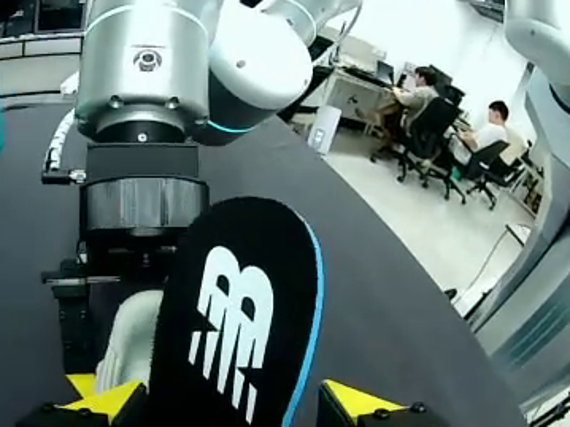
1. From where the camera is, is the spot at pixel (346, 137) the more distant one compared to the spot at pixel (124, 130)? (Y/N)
Y.
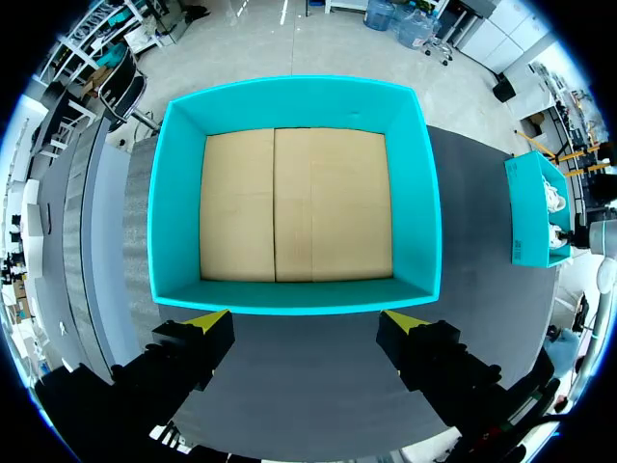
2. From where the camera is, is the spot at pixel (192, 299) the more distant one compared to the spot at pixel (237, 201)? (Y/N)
N.
